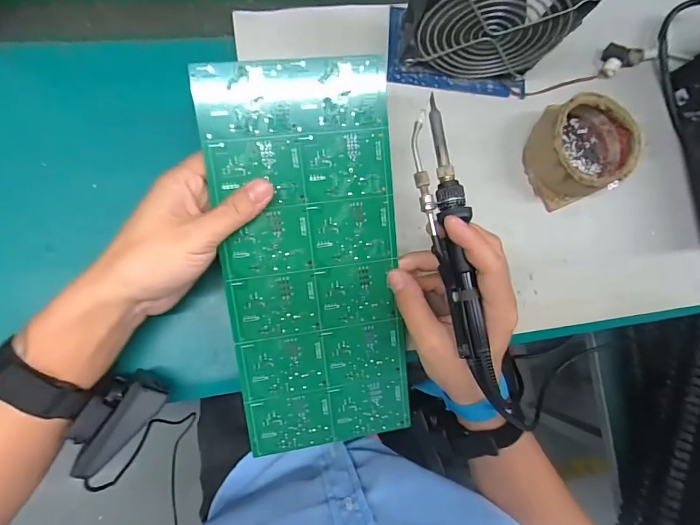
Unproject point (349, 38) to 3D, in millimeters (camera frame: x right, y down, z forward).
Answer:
(-1, -197, 354)

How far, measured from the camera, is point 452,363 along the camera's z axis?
29.3cm

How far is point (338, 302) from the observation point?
320mm

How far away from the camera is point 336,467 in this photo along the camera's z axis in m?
0.418

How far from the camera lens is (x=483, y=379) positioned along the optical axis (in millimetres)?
282

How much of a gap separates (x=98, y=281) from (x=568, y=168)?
36.7cm

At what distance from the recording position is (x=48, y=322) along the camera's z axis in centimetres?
24.7

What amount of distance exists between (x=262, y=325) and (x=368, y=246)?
0.103 m

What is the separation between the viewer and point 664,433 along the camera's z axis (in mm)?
635

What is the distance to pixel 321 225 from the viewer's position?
0.306 metres

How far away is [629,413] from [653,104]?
1.623 ft

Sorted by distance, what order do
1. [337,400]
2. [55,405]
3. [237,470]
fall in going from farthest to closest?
[237,470] → [337,400] → [55,405]

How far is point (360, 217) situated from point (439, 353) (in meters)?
0.118

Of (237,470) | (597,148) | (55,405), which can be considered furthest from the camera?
(237,470)

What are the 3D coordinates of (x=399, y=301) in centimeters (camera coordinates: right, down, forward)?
(3.9, 3.0, 31.3)

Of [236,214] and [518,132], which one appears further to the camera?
[518,132]

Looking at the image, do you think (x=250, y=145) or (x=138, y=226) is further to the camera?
(x=250, y=145)

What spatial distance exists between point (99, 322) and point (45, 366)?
0.042 meters

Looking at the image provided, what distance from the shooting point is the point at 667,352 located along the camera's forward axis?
2.164ft

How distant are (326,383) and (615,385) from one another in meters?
0.579

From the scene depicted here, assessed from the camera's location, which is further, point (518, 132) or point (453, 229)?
point (518, 132)

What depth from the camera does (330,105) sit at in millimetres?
289

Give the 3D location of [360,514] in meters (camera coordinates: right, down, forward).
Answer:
(0.009, 0.218, 0.348)
